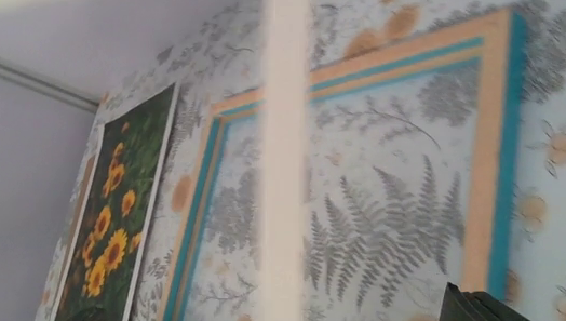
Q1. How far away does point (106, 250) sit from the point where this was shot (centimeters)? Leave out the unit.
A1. 67.3

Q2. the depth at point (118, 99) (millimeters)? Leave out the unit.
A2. 887

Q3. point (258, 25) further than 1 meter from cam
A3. no

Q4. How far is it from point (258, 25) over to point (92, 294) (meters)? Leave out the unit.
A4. 0.443

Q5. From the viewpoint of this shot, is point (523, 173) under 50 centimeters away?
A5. yes

